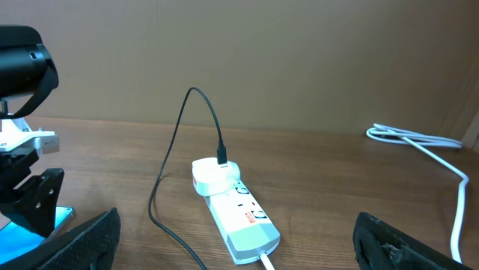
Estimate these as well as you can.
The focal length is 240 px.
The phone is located 33.9 cm from the end effector's fingertips.
